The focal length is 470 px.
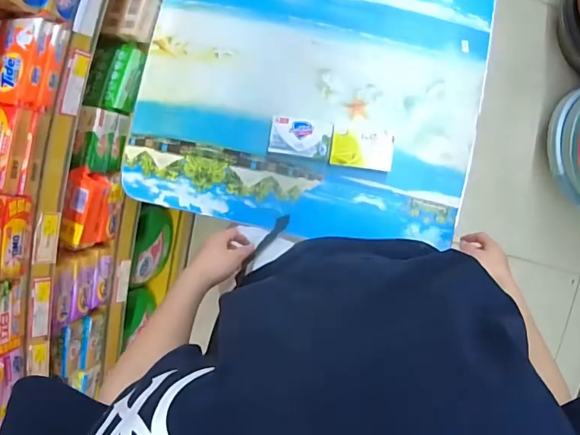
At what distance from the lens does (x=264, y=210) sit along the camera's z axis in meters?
0.791

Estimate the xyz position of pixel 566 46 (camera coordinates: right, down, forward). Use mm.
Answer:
(767, -495, 1074)

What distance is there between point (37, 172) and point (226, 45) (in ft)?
1.310

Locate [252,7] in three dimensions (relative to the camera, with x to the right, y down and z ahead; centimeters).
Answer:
(-6.4, -37.4, 76.5)

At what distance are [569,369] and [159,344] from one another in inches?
51.28

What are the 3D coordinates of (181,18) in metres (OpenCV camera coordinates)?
(-0.196, -0.369, 0.786)

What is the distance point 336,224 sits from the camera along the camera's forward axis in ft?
2.563

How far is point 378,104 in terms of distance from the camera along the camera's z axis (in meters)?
0.755

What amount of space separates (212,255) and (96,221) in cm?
30.6

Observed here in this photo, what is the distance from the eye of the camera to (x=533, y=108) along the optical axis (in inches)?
44.49

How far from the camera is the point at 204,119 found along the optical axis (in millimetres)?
792

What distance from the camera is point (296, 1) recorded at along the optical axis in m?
0.759

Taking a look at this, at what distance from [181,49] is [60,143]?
31.0cm

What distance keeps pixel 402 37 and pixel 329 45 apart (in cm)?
12.7

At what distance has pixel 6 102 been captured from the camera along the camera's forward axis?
497 millimetres

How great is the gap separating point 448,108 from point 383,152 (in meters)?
0.143

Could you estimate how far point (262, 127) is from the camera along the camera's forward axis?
0.778m

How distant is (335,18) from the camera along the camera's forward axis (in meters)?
0.754
